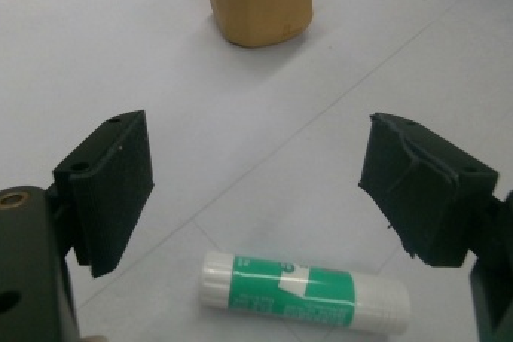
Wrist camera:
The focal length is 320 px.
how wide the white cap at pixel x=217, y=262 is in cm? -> 1.3
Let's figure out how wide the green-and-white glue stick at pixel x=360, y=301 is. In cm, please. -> 2.4
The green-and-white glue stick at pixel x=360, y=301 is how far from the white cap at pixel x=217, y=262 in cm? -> 6.9
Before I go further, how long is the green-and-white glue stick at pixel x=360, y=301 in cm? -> 9.8
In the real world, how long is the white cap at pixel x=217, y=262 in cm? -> 2.5
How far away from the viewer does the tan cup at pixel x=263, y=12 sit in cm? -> 23.3
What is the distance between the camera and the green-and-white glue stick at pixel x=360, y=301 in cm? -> 15.0
